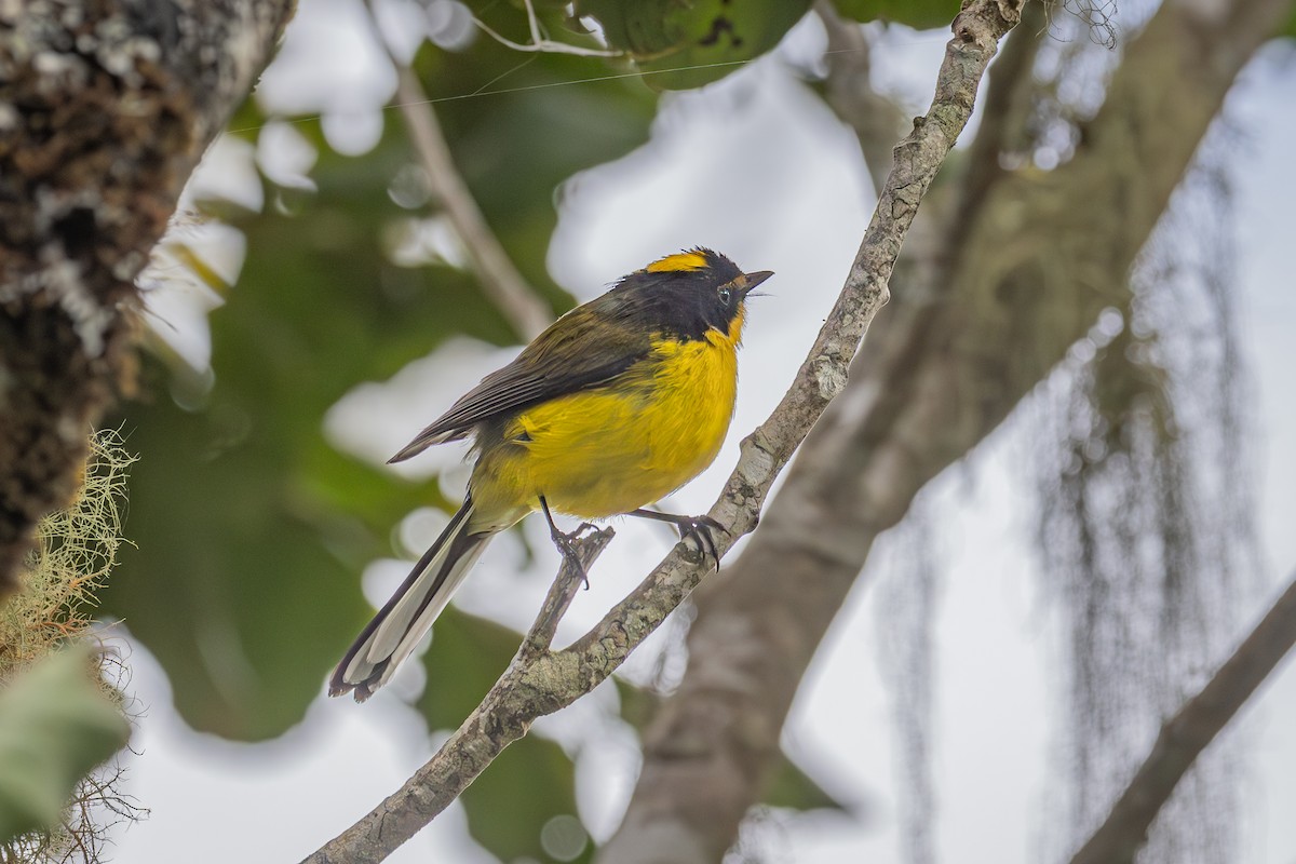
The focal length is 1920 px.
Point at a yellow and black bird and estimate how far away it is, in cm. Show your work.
Pixel: (578, 430)
Endpoints: (329, 683), (765, 271)
Span in pixels = √((765 − 329)² + (683 − 271)²) = 600 px
Physical span ≈ 12.5 cm
Depth = focal length × physical span ÷ span in pixels = 1920 × 12.5 ÷ 600 = 40.0 cm
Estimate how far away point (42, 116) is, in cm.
23.2
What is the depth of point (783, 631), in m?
0.56
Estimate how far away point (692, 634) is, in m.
0.57
